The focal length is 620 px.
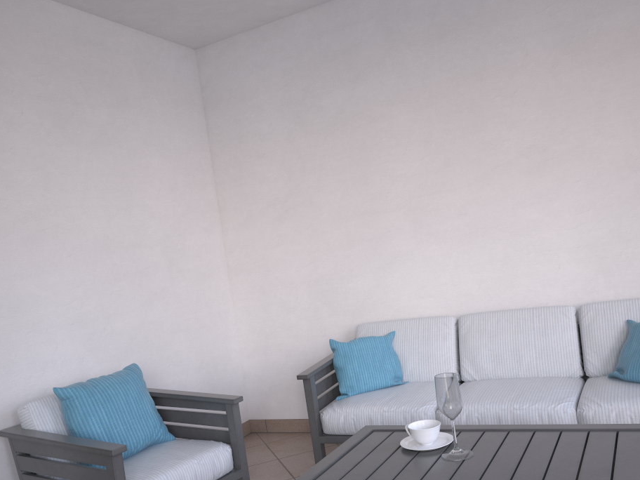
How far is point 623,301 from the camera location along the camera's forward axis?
10.7ft

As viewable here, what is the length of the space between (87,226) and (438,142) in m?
2.15

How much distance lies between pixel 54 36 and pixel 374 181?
6.82 ft

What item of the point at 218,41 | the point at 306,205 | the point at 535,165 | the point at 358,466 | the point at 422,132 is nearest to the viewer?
the point at 358,466

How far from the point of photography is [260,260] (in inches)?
178

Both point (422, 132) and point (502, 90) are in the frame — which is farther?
point (422, 132)

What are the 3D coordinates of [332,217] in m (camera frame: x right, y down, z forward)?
(0.09, -0.15, 4.24)

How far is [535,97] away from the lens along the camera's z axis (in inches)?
141

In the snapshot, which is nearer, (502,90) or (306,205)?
(502,90)

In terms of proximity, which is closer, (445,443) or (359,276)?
(445,443)

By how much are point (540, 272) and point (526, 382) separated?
71 centimetres

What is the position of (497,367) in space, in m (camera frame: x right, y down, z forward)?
(0.99, 0.71, 3.45)

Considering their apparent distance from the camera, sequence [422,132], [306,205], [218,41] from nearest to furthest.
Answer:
[422,132], [306,205], [218,41]

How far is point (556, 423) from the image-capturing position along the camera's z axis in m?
2.83

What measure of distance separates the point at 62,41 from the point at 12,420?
2.10 m

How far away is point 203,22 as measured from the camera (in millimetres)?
4225

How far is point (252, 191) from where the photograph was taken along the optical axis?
4.53 metres

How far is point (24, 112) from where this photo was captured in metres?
3.33

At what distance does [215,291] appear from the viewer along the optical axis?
14.8 feet

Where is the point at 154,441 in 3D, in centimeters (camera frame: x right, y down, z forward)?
(-82, 100, 308)

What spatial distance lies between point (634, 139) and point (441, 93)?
1133mm

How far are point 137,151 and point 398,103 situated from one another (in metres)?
1.70

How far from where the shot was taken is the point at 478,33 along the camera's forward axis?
373 cm
